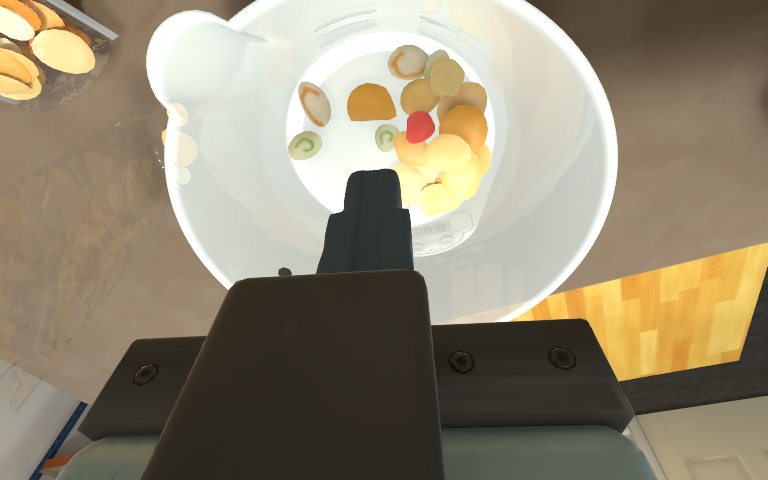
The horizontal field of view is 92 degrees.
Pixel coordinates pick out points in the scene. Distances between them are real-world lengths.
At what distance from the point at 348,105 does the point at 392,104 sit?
2.7 cm

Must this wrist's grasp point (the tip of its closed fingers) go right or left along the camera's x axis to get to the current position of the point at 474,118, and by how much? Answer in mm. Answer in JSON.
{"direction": "right", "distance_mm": 59}

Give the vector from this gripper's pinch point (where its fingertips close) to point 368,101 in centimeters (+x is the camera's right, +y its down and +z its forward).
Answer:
(-0.6, -6.7, 6.9)

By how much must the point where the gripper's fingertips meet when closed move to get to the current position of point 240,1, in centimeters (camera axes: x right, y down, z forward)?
(-8.7, -13.2, 7.4)

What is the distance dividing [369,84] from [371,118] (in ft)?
0.067

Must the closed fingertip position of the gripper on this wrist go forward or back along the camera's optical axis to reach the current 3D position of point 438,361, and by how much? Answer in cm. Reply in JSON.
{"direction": "back", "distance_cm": 8.9}

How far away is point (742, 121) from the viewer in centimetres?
27.3

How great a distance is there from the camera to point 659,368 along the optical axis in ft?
5.782

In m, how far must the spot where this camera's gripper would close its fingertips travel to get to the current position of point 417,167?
0.106

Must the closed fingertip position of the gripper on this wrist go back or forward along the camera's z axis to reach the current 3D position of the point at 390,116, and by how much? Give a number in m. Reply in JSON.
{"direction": "forward", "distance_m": 0.072}

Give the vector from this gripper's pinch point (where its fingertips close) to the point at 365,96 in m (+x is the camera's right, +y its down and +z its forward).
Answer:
(-0.008, -0.070, 0.067)

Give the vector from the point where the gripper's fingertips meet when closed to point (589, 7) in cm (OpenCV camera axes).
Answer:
(13.1, -12.7, 7.2)

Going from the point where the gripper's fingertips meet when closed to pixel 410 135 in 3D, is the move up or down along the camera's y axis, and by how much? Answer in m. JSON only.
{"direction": "up", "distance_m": 0.049}

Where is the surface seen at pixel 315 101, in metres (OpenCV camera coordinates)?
(-0.042, -0.085, 0.225)

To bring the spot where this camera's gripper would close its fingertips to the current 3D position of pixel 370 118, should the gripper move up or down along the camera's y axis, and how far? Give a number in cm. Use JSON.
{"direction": "up", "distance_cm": 5.9}

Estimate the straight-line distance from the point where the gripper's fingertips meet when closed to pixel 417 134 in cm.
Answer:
9.8

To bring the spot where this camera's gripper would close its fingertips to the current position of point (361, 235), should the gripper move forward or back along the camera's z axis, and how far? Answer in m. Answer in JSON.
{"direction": "back", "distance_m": 0.041}

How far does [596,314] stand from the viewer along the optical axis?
1.519 metres

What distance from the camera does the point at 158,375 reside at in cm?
7.2
